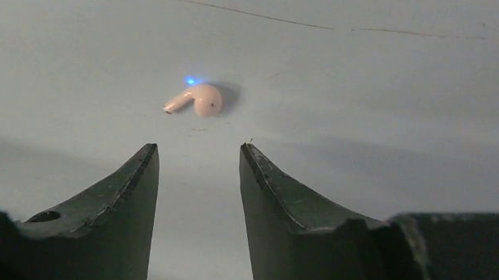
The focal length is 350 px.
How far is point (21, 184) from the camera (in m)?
0.224
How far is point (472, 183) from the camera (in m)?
0.199
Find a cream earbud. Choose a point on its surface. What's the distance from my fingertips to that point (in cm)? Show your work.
Where the fingertips would meet: pixel (198, 150), depth ≈ 14.9 cm
Cream earbud: pixel (202, 92), depth ≈ 18.7 cm
Ahead = object depth - fingertip depth = 18.7 - 14.9 = 3.8 cm
Right of the fingertips ≈ 0.2 cm
Down from the fingertips ≈ -2.6 cm
Distance = √(ahead² + right² + down²) = √(3.8² + 0.2² + (-2.6)²) = 4.6 cm
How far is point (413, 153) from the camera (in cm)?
19.5
